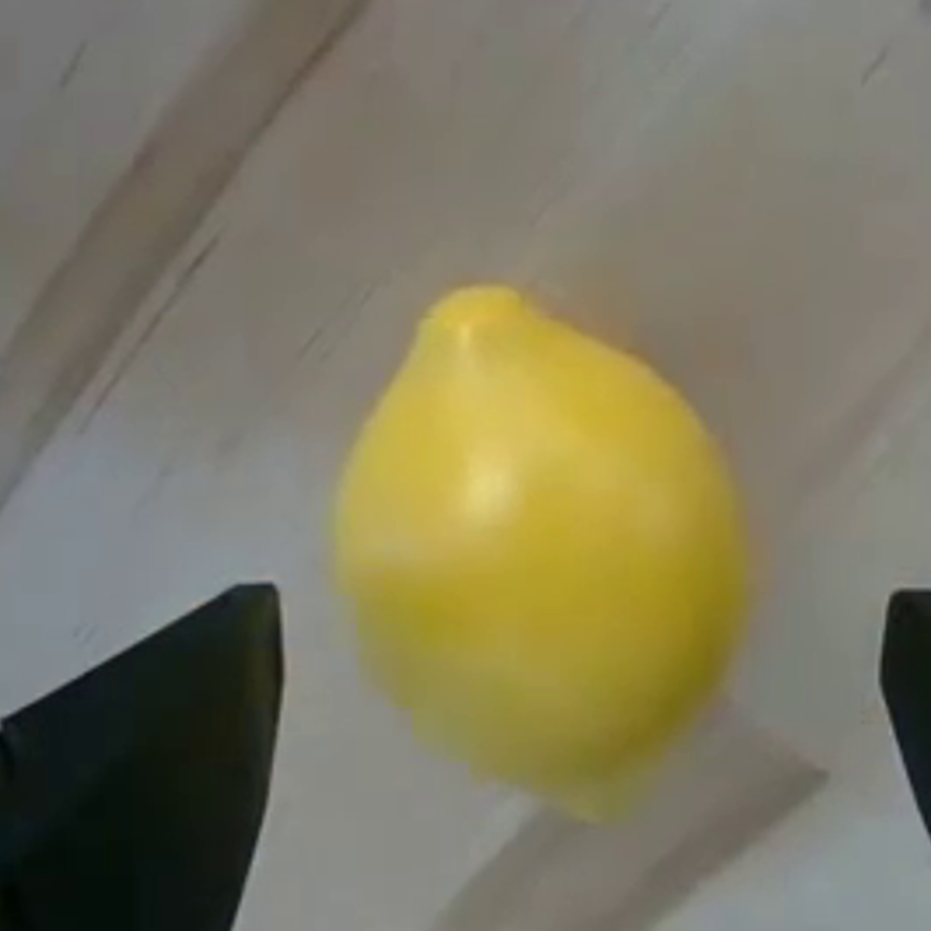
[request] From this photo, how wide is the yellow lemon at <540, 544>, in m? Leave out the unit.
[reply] 0.043
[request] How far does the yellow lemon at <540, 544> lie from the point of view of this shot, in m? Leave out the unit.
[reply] 0.103
